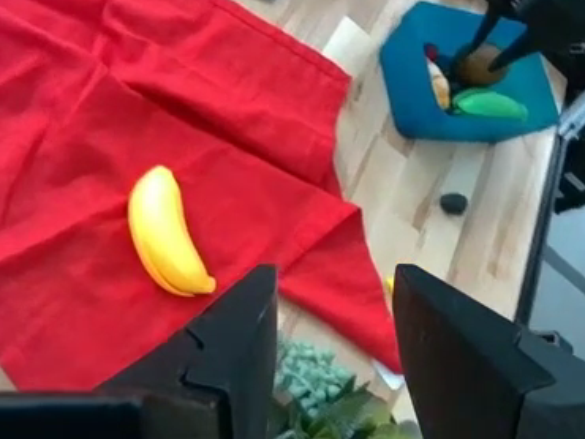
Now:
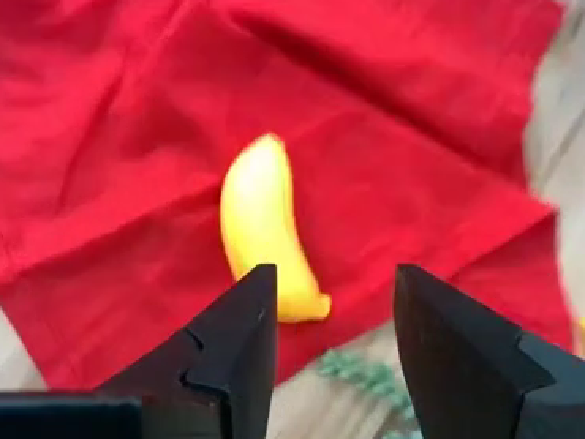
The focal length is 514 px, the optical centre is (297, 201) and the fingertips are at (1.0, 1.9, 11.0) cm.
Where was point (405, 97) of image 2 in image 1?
[252, 138]
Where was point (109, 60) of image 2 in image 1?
[36, 117]
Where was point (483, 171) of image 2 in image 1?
[309, 186]
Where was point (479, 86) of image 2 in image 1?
[300, 129]
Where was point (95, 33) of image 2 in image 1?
[24, 98]
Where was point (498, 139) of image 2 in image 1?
[317, 164]
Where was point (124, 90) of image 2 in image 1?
[49, 138]
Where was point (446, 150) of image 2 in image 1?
[283, 173]
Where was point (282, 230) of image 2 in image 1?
[179, 232]
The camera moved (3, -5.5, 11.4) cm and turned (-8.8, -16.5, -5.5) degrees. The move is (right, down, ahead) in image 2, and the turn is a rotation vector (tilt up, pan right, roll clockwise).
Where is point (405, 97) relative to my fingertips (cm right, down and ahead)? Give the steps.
In image 1: (252, 138)
Lens distortion: small
With the camera's turn undone = (252, 138) rotated by (8.8, 16.5, 5.5) degrees = (413, 56)
Parallax in y = 56 - 97 = -41 px
Pixels from centre = 56 - 201 = -145 px
Depth = (focal length * move down - pixels from centre * move ahead) / parallax = (514 * (-5.5) - (-145) * 11.4) / (-41) = (-2827 - (-1653)) / (-41) = -1174 / (-41) = 28.6 cm
Right of the camera = (x - centre x) * depth / focal length = (405 - 297) * 28.6 / 514 = 6.0 cm
Down from the camera = (y - centre y) * depth / focal length = (97 - 201) * 28.6 / 514 = -5.8 cm
Offset = (right, down, depth) - fingertips = (6.0, -5.8, 28.6) - (1.0, 1.9, 11.0) = (5.0, -7.7, 17.6) cm
Between the fingers? no
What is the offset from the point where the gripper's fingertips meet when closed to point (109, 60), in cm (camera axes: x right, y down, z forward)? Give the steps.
In image 1: (36, 117)
Lens distortion: small
With the camera's turn undone = (36, 117) rotated by (8.8, 16.5, 5.5) degrees = (208, 28)
Parallax in x = 208 - 109 = 99 px
Pixels from centre = 208 - 297 = -89 px
Depth = (focal length * move right - pixels from centre * move ahead) / parallax = (514 * 3 - (-89) * 11.4) / 99 = (1542 - (-1014.6)) / 99 = 2556.6 / 99 = 25.8 cm
Right of the camera = (x - centre x) * depth / focal length = (109 - 297) * 25.8 / 514 = -9.4 cm
Down from the camera = (y - centre y) * depth / focal length = (60 - 201) * 25.8 / 514 = -7.1 cm
Offset = (right, down, depth) - fingertips = (-9.4, -7.1, 25.8) - (1.0, 1.9, 11.0) = (-10.4, -9.0, 14.8) cm
Between the fingers? no
